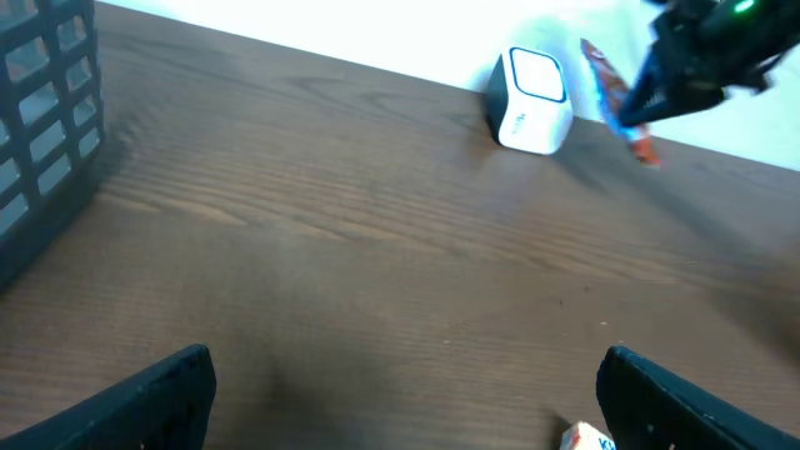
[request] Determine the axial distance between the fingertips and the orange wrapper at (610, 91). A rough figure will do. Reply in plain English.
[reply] About 371 mm.
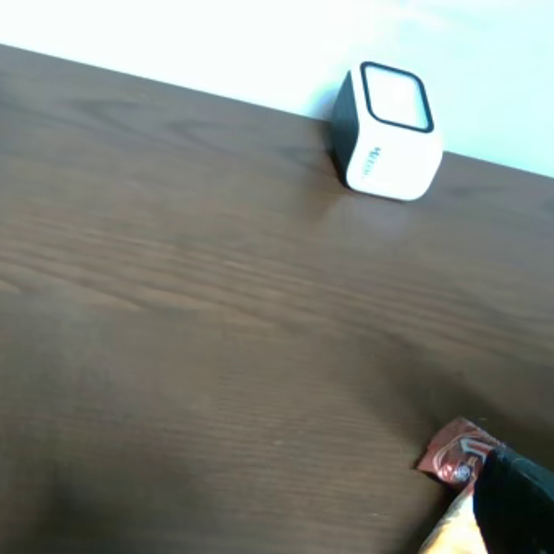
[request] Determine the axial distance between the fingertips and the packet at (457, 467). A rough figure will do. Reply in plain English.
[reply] About 143 mm.
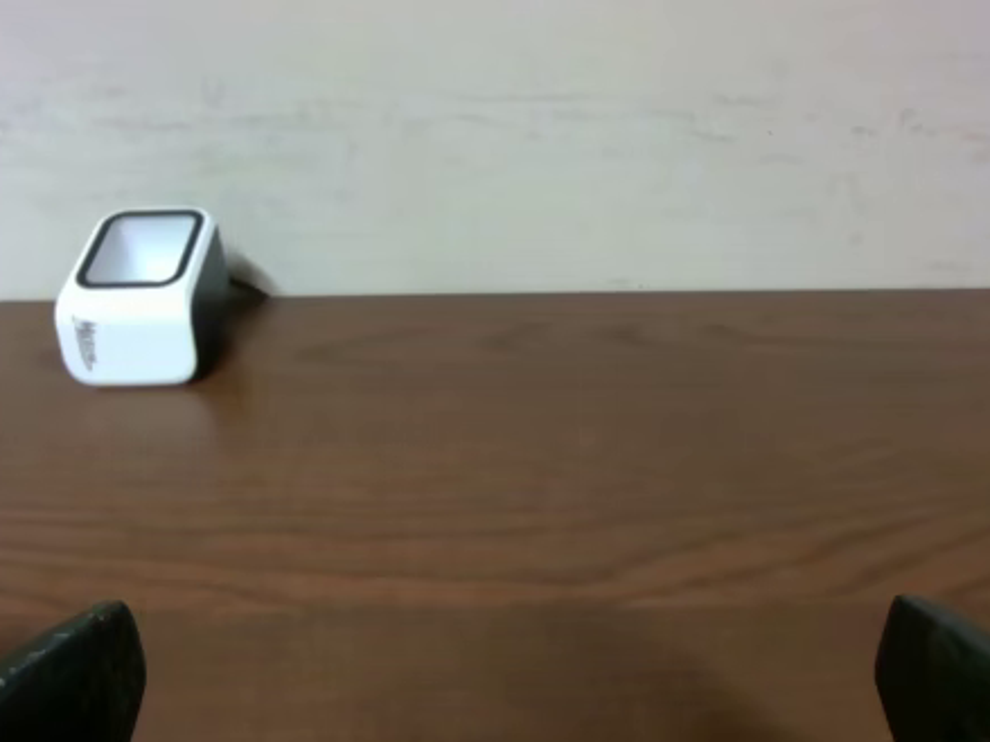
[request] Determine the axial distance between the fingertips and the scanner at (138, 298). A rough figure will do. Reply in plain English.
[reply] About 368 mm.
